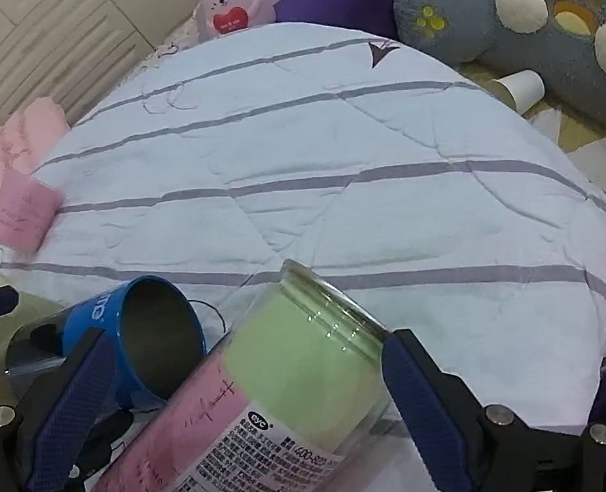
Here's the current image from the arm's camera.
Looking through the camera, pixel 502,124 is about 19.8 centimetres away.
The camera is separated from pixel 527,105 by 52.5 centimetres.
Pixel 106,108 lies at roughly 38.1 centimetres from the camera.
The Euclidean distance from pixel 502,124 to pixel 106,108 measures 37.9 centimetres.
